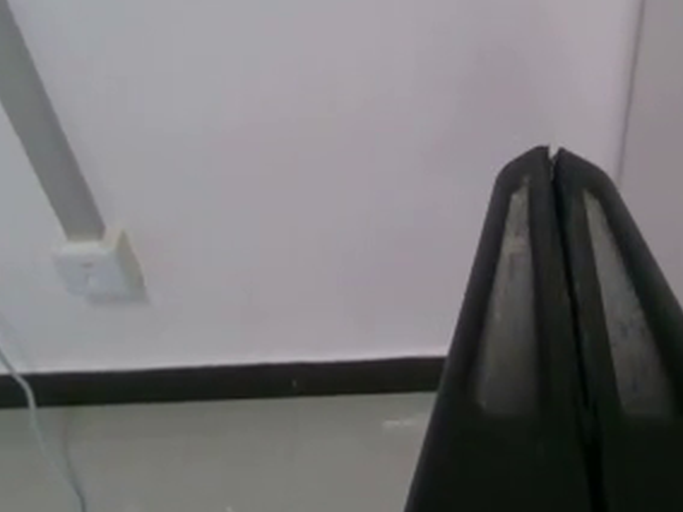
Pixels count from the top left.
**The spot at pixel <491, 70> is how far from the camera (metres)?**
0.744 metres

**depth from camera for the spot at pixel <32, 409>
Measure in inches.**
44.8 inches

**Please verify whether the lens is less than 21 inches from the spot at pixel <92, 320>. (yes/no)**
No

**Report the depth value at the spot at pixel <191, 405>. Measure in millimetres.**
1121 millimetres

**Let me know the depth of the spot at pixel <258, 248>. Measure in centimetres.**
93.2 centimetres

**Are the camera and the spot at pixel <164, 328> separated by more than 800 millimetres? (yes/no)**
Yes

